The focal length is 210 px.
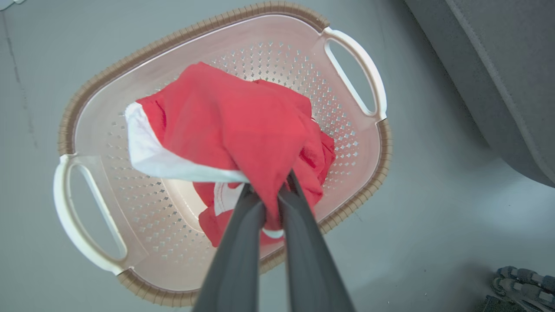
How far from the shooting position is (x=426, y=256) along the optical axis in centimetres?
35.2

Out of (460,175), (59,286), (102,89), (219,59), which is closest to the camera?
(102,89)

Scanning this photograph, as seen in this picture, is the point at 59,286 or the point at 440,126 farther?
the point at 440,126

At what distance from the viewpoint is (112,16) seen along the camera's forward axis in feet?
1.207

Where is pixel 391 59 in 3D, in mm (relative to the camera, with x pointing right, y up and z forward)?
(223, 175, 403)

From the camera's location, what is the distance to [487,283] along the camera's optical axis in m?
0.353

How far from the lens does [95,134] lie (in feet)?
0.708

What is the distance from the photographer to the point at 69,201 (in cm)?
17.0

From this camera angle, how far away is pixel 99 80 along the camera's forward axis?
0.195 meters

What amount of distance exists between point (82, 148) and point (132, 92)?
7.4 cm

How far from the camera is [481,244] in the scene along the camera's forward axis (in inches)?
14.27

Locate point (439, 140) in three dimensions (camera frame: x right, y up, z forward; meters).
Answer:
(0.301, 0.017, 0.384)

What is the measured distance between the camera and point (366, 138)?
0.750ft

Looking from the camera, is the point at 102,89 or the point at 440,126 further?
the point at 440,126

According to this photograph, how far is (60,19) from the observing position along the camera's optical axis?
359 mm

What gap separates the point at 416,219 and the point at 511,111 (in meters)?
0.210

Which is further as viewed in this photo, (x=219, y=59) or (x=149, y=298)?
(x=219, y=59)

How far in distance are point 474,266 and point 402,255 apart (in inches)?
5.65

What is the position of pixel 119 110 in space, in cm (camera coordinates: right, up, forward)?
(-17.5, 4.4, 23.1)

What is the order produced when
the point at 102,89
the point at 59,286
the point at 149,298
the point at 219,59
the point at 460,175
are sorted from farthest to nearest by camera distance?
the point at 460,175 → the point at 59,286 → the point at 219,59 → the point at 102,89 → the point at 149,298

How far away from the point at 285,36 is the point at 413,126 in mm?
292

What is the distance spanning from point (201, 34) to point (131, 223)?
214mm

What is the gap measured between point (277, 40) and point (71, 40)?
0.385 meters
